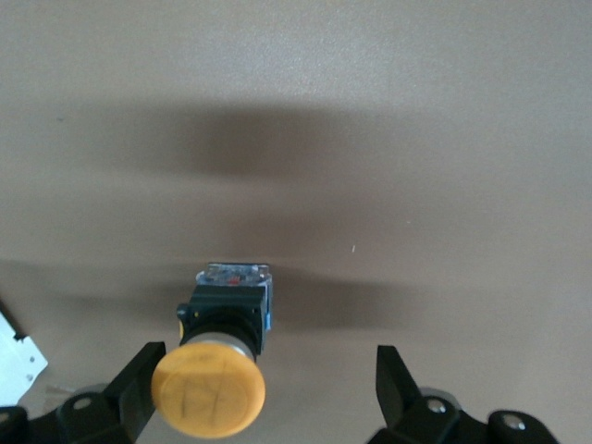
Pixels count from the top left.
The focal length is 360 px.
Compared with the jaws, is the yellow button at 210,392 on the left or the right?
1: right
2: left
Answer:
2: left
